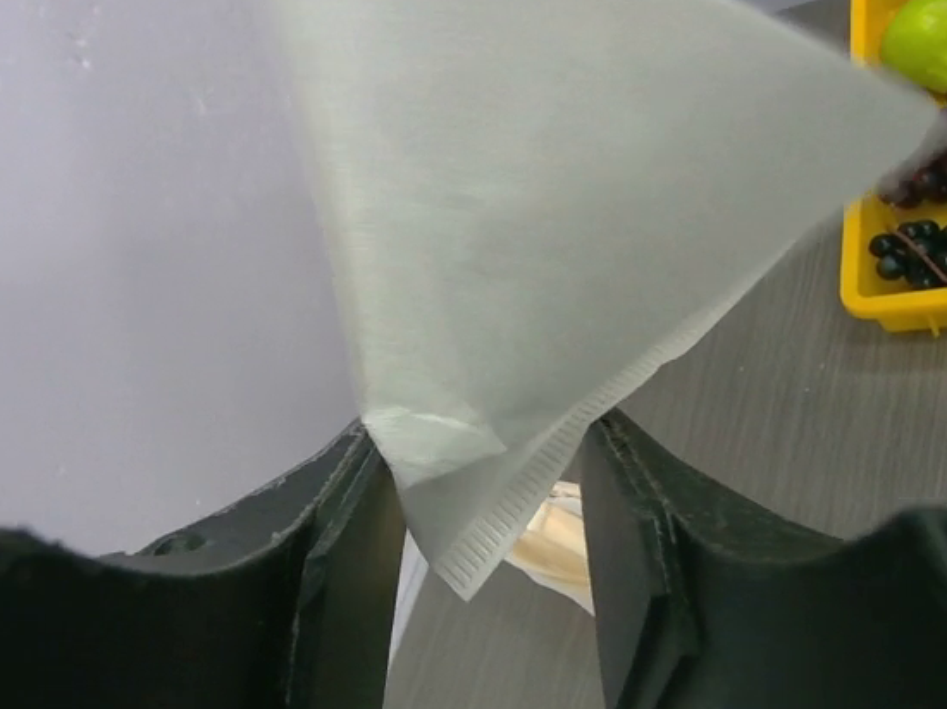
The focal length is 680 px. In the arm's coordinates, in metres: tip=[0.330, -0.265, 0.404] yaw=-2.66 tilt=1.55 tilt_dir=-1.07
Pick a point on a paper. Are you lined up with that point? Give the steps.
Paper: at (569, 147)
Going straight down, the gripper lands at: (923, 682)
Error right in the picture ~ 0.055 m (as if seen from straight overhead; perspective puts the point's pixel left of the landing spot)
Error up in the picture ~ -0.004 m
Picture right, in the arm's axes = (cos(yaw), sin(yaw)) = (cos(-2.66), sin(-2.66)) = (-0.886, -0.463)
Picture up, in the arm's axes = (-sin(yaw), cos(yaw)) = (0.463, -0.886)
Move = error right * picture right + error up * picture up = 0.055 * (-0.886, -0.463) + (-0.004) * (0.463, -0.886) = (-0.051, -0.022) m
Target = tip + move = (0.330, -0.265) + (-0.051, -0.022) = (0.279, -0.287) m
Length of the move = sqrt((-0.051)**2 + (-0.022)**2) = 0.056 m
Lined up (within 0.02 m)? 0.056 >= 0.02, so no
